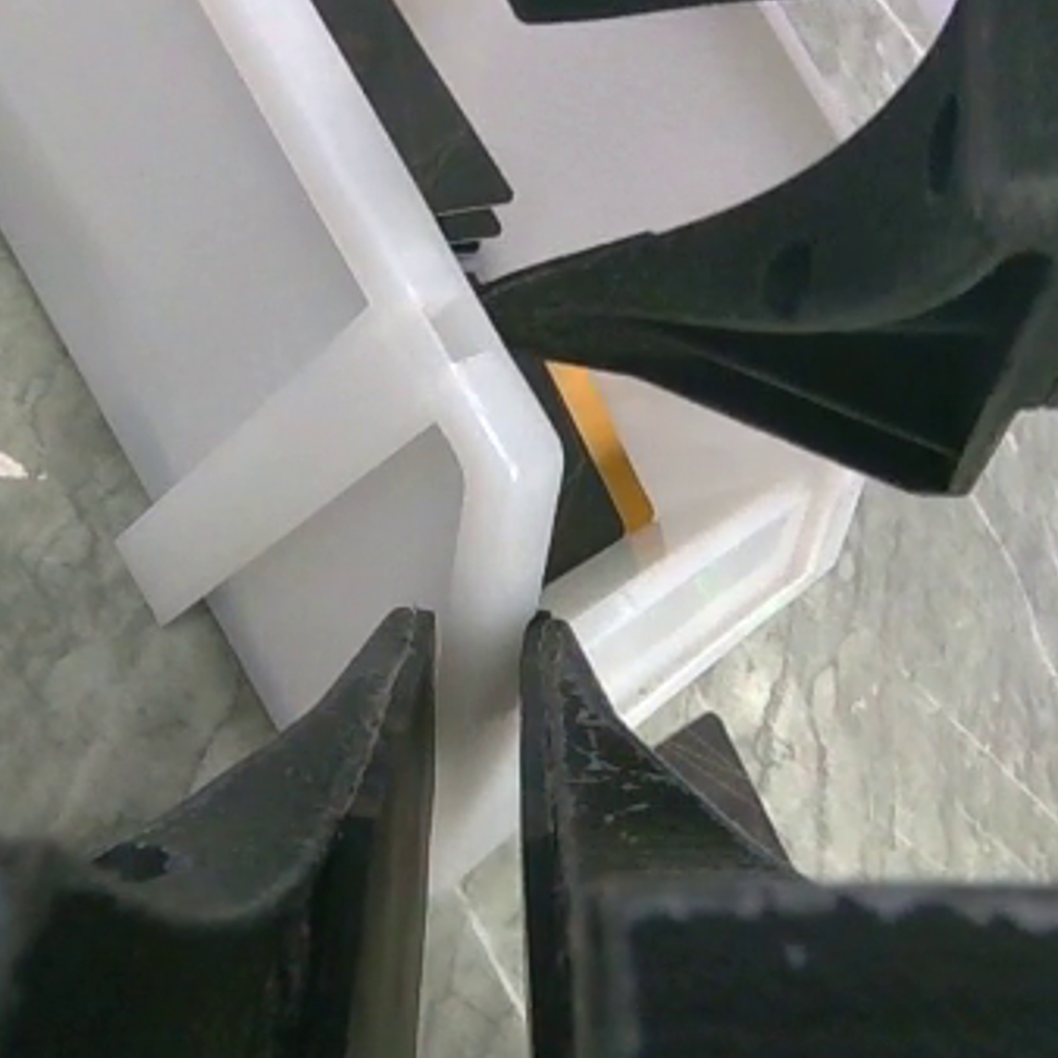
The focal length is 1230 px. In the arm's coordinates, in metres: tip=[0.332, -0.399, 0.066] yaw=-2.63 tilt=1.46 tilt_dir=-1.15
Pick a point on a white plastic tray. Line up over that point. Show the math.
White plastic tray: pixel (333, 433)
Where the gripper would land: (309, 779)
Offset right in the picture: about -0.031 m
Offset up in the picture: about 0.020 m
Picture right, in the arm's axes = (cos(yaw), sin(yaw)) = (cos(-2.63), sin(-2.63)) = (-0.872, -0.490)
Picture up, in the arm's axes = (-sin(yaw), cos(yaw)) = (0.490, -0.872)
Move = offset right * picture right + offset up * picture up = -0.031 * (-0.872, -0.490) + 0.020 * (0.490, -0.872) = (0.037, -0.002) m
Target = tip + move = (0.332, -0.399) + (0.037, -0.002) = (0.369, -0.401) m
Distance to move = sqrt(0.037^2 + (-0.002)^2) = 0.037 m
Lined up before moving (within 0.02 m)? 0.037 >= 0.02, so no
